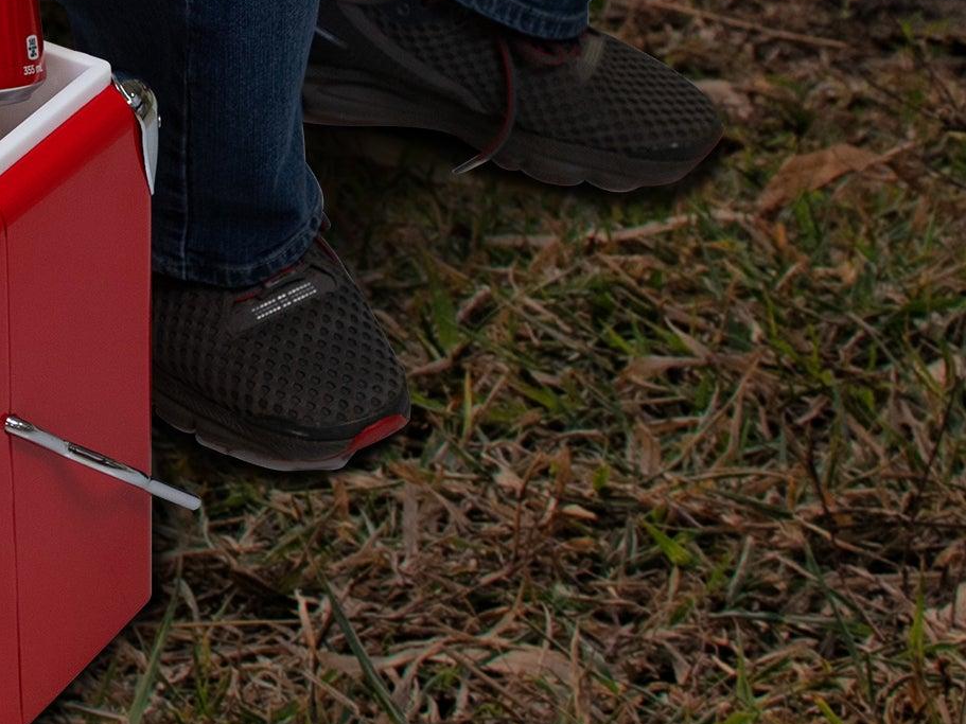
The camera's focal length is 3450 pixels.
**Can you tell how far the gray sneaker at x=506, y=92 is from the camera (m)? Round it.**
about 1.89 m

